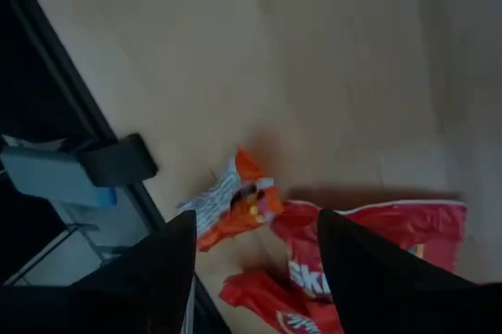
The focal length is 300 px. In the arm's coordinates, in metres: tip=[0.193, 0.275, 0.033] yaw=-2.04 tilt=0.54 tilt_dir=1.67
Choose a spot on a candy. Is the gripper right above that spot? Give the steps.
Candy: at (235, 201)
Spot straight below the gripper: (272, 188)
Offset right in the picture: about -0.015 m
Offset up in the picture: about -0.011 m
Picture right, in the arm's axes = (cos(yaw), sin(yaw)) = (cos(-2.04), sin(-2.04)) = (-0.452, -0.892)
Picture up, in the arm's axes = (-sin(yaw), cos(yaw)) = (0.892, -0.452)
Move = offset right * picture right + offset up * picture up = -0.015 * (-0.452, -0.892) + (-0.011) * (0.892, -0.452) = (-0.003, 0.018) m
New position = tip + move = (0.193, 0.275) + (-0.003, 0.018) = (0.190, 0.293) m
Length of the move = sqrt((-0.003)^2 + 0.018^2) = 0.018 m
Lined up (within 0.02 m)? 0.018 < 0.02, so yes
